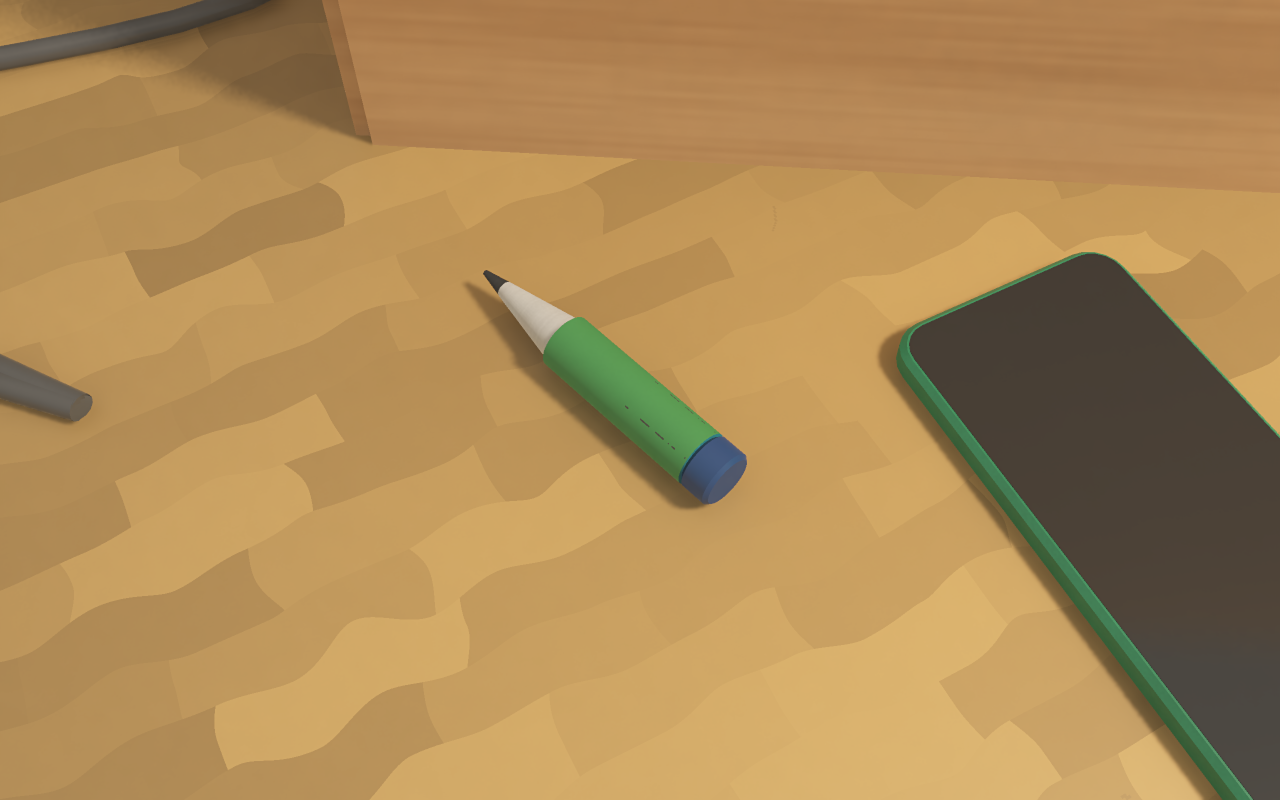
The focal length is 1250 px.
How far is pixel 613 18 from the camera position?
0.314m

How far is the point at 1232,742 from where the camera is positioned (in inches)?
10.13

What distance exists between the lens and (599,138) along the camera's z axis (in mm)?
350

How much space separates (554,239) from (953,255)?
0.108 metres

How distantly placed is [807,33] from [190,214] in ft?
0.567

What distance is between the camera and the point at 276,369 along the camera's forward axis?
315 mm

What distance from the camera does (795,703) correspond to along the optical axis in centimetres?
26.9

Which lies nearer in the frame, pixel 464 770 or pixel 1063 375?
pixel 464 770

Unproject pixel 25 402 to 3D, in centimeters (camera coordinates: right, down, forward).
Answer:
(-15.0, 0.1, 30.4)

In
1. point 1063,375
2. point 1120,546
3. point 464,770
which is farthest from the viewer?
point 1063,375

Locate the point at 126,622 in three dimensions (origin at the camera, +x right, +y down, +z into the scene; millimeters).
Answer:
(-114, 50, 278)

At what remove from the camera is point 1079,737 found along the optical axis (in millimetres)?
266

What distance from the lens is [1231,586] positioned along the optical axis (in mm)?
276

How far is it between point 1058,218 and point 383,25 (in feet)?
0.618

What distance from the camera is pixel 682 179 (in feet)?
1.153

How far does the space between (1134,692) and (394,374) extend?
0.618 ft

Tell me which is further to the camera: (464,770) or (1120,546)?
(1120,546)

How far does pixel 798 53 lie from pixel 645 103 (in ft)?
0.144

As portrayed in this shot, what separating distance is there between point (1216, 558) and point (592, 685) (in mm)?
142

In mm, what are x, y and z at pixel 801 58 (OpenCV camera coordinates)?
(41, -88, 321)

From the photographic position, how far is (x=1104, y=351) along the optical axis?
1.018 feet

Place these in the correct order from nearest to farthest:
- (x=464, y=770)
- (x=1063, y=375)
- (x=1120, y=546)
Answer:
(x=464, y=770) → (x=1120, y=546) → (x=1063, y=375)

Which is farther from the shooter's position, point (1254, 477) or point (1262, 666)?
point (1254, 477)
